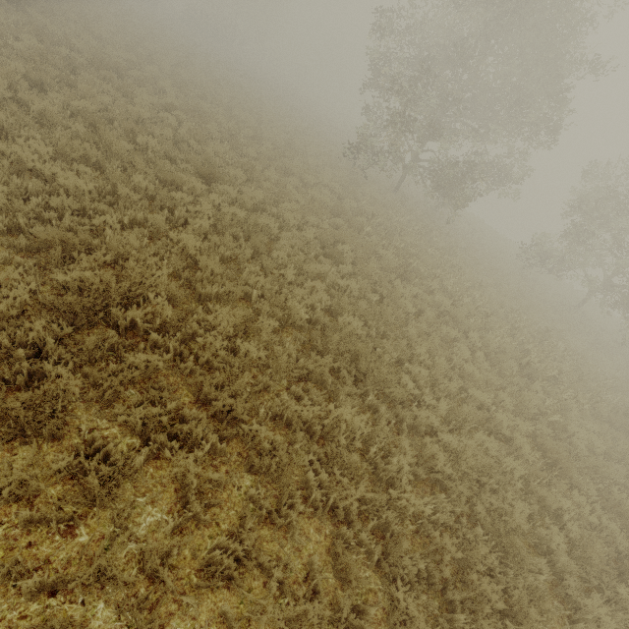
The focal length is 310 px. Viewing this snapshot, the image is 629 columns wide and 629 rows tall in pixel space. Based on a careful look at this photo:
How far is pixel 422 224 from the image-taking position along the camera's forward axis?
1767 centimetres

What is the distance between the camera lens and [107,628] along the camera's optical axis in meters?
2.68

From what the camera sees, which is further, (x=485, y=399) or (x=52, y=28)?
(x=52, y=28)

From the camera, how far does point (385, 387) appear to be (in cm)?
600

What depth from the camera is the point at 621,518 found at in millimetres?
6391

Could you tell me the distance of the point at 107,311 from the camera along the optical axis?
15.9 feet

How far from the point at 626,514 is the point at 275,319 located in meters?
8.35

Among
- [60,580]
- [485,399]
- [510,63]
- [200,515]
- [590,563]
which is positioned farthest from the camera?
[510,63]

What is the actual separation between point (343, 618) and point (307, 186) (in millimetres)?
14378

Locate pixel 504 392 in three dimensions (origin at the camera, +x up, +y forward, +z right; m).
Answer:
(-2.12, 8.55, 5.17)

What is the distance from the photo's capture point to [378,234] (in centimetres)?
1333

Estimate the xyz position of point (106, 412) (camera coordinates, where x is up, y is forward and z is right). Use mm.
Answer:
(-1213, 3900, -2578)

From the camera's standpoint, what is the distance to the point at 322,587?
3605 millimetres

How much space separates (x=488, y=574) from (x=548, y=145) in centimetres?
2143

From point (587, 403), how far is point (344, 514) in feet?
31.5

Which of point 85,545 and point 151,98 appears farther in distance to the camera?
point 151,98

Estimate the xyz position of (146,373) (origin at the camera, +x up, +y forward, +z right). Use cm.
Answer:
(-82, 436, -232)

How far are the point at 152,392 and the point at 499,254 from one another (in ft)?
82.5

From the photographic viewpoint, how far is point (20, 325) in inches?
159

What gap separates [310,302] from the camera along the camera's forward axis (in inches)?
280

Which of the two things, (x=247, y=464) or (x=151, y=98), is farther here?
(x=151, y=98)

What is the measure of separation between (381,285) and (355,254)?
6.28 feet

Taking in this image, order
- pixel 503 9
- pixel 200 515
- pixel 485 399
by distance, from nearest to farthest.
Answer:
pixel 200 515 → pixel 485 399 → pixel 503 9
